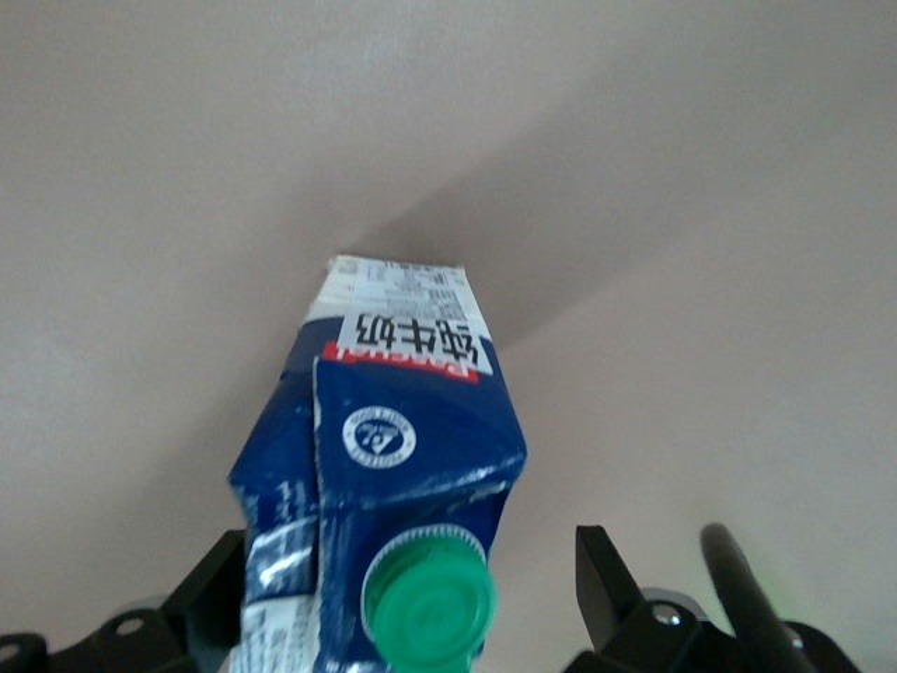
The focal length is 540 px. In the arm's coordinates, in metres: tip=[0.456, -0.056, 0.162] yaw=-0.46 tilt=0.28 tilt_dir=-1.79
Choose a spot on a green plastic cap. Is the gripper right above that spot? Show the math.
Green plastic cap: pixel (428, 599)
Where the gripper would land: (416, 536)
Gap right in the image ≈ 0.003 m
Gap up in the image ≈ 0.017 m, ignoring height (the point only appears below the landing spot because of the viewpoint)
Image right, in the arm's axes = (cos(yaw), sin(yaw)) = (cos(-0.46), sin(-0.46)) = (0.896, -0.444)
Image up, in the arm's axes = (-sin(yaw), cos(yaw)) = (0.444, 0.896)
Move = gap right · image right + gap up · image up = 0.003 · (0.896, -0.444) + 0.017 · (0.444, 0.896) = (0.010, 0.014) m
Goal = tip + move = (0.456, -0.056) + (0.010, 0.014) = (0.466, -0.042) m
Distance to move = √(0.010² + 0.014²) = 0.017 m
Lined up (within 0.02 m)? 0.017 < 0.02, so yes
